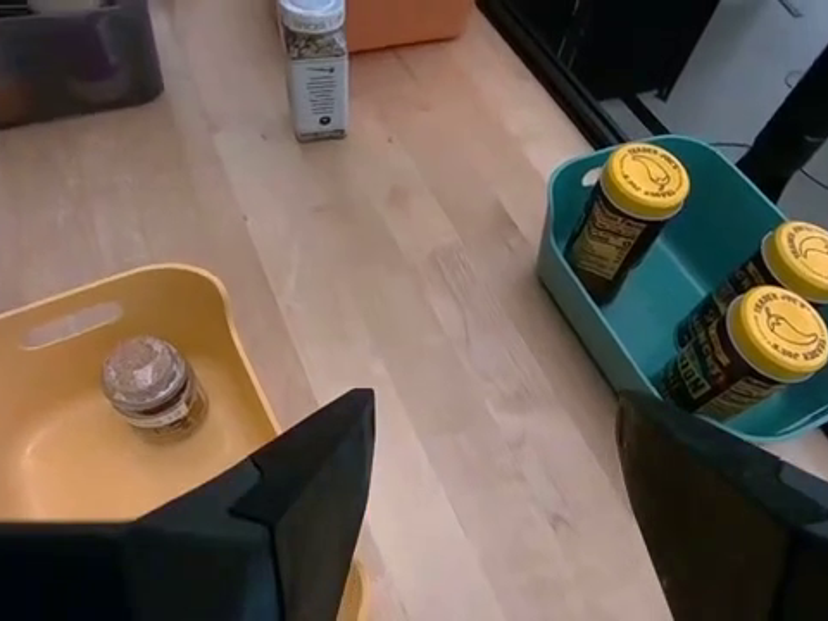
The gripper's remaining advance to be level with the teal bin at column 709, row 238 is 31 centimeters.
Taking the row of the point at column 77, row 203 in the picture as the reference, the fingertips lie below it.
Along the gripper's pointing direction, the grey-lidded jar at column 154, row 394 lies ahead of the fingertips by 14 centimeters.
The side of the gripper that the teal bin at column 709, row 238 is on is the right.
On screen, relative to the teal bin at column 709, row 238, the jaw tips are lower.
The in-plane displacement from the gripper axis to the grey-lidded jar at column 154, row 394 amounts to 15 centimeters left and 7 centimeters down.
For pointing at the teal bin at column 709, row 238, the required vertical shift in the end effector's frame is down.
